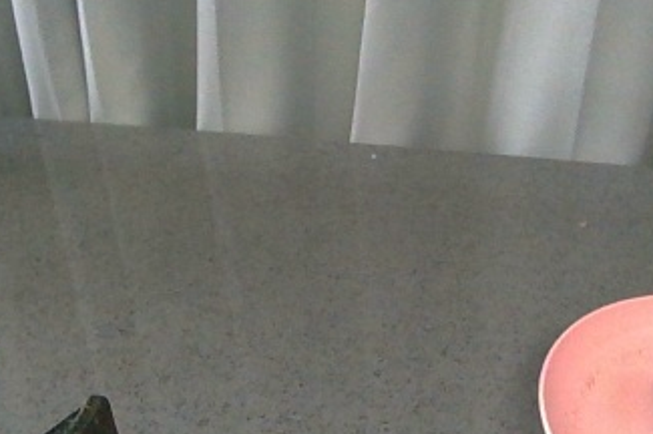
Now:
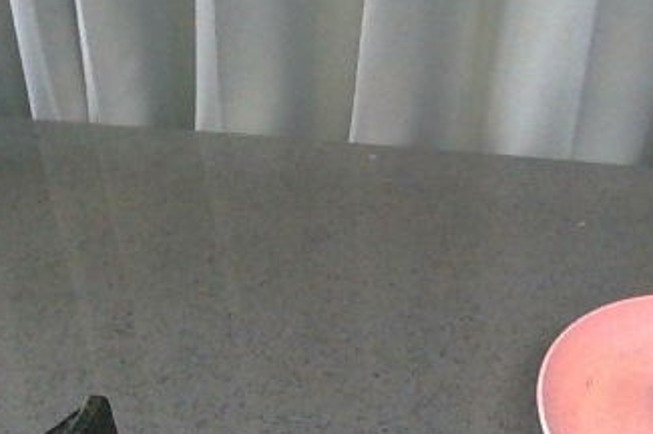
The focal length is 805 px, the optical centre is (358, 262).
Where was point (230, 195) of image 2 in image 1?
[231, 195]
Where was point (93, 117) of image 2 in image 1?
[94, 116]
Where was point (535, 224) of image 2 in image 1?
[536, 224]
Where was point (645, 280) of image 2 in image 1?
[647, 280]
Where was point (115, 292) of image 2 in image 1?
[116, 291]
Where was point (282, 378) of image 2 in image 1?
[283, 378]
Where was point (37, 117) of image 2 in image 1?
[38, 116]
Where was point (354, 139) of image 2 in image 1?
[355, 139]
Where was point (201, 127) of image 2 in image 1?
[203, 127]
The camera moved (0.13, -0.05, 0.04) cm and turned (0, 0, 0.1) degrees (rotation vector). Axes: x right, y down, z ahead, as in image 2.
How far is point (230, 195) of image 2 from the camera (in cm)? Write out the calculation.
Match in image 1: (231, 195)
Lens distortion: small
With the camera's turn undone = (231, 195) rotated by (0, 0, -0.1) degrees = (231, 195)
Parallax in x = 231 − 230 = 1 px, too small to triangulate
Depth ≈ 67.5 cm
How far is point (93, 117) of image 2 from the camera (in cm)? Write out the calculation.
Match in image 1: (94, 116)
Lens distortion: small
With the camera's turn undone = (94, 116) rotated by (0, 0, -0.1) degrees = (94, 116)
Parallax in x = 94 − 93 = 1 px, too small to triangulate
Depth ≈ 79.4 cm
